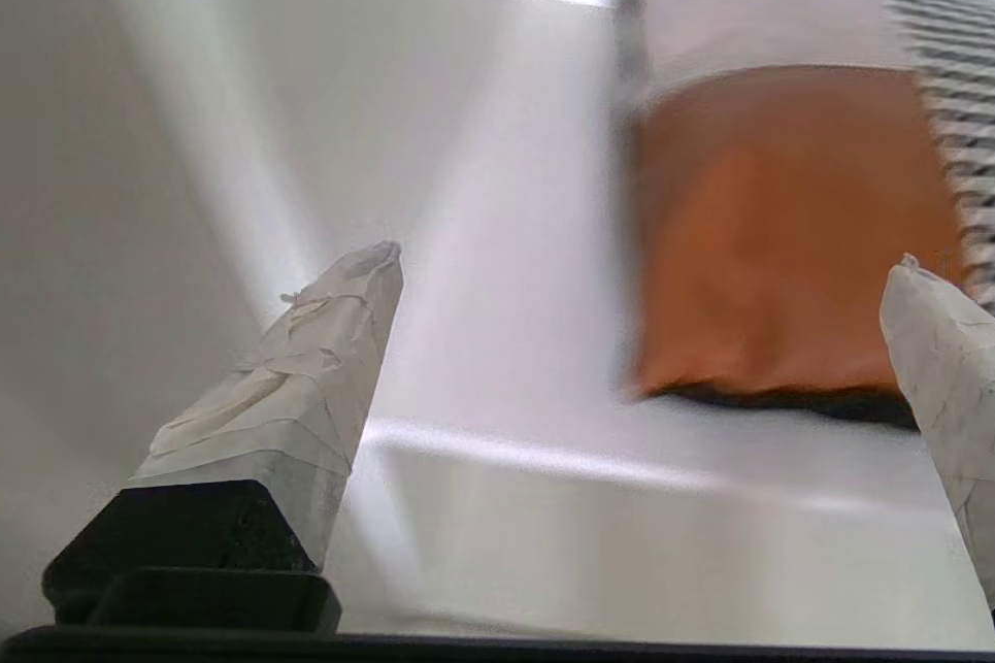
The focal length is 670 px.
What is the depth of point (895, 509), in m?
0.370
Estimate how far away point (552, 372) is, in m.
0.397
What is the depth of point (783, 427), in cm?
38.7
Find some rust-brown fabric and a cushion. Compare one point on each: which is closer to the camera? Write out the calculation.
Rust-brown fabric: pixel (794, 192), depth ≈ 36.3 cm
Cushion: pixel (882, 123), depth ≈ 40.7 cm
Comparison: 36.3 < 40.7
Closer to the camera: rust-brown fabric
